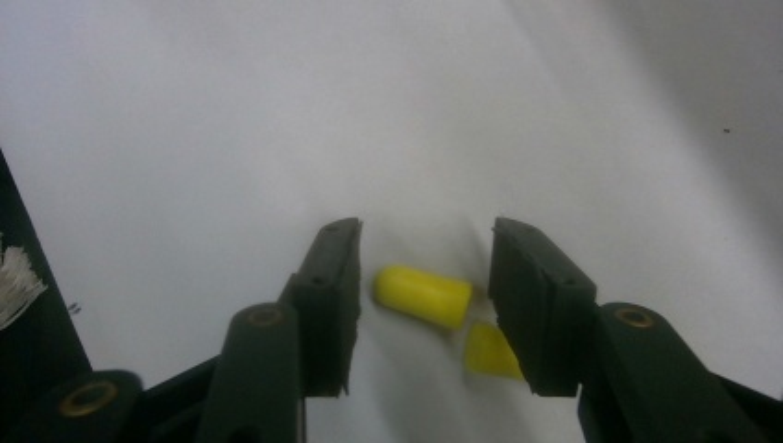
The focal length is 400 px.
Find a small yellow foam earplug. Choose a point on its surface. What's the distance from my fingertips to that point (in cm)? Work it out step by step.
Where the fingertips would meet: at (422, 244), depth ≈ 11.2 cm
Small yellow foam earplug: at (427, 296), depth ≈ 10.2 cm
Ahead = object depth − fingertip depth = 10.2 − 11.2 = -1.0 cm
Right of the fingertips ≈ 0.0 cm
Down from the fingertips ≈ 1.2 cm
Straight-line distance = √(ahead² + right² + down²) = √((-1.0)² + 0.0² + 1.2²) = 1.6 cm
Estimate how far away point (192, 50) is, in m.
0.122
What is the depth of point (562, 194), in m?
0.120
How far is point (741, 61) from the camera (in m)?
0.129
